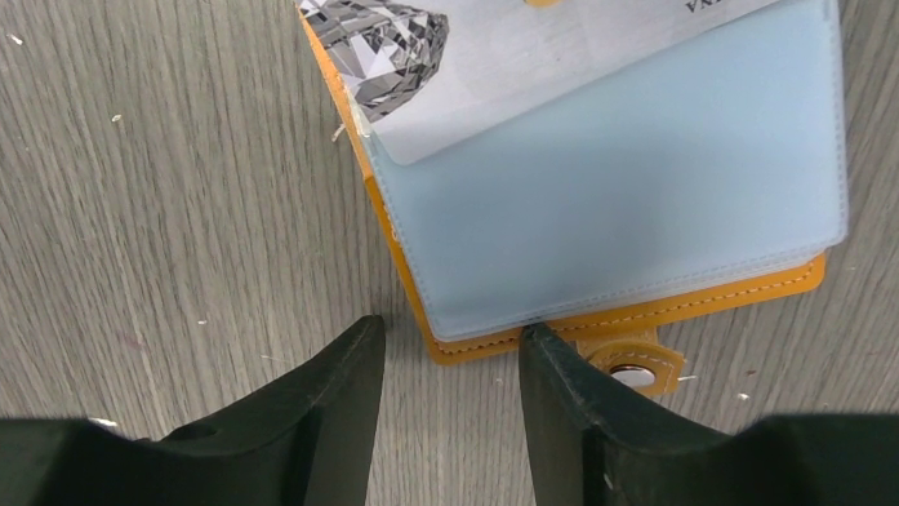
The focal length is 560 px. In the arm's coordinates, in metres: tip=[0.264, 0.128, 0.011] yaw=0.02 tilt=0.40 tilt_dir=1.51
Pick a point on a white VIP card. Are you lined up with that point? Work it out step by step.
White VIP card: pixel (467, 30)
Spot straight below the gripper: (447, 330)
Error right in the picture ≈ 0.004 m
Error up in the picture ≈ 0.075 m
Picture right, in the arm's axes = (cos(yaw), sin(yaw)) = (cos(0.02), sin(0.02)) = (1.000, 0.020)
Picture up, in the arm's axes = (-sin(yaw), cos(yaw)) = (-0.020, 1.000)
Move = error right × picture right + error up × picture up = 0.004 × (1.000, 0.020) + 0.075 × (-0.020, 1.000) = (0.003, 0.075) m
New position = tip + move = (0.264, 0.128) + (0.003, 0.075) = (0.267, 0.203) m
Distance to move = √(0.003² + 0.075²) = 0.075 m
Lined up (within 0.02 m)? 0.075 ≥ 0.02, so no
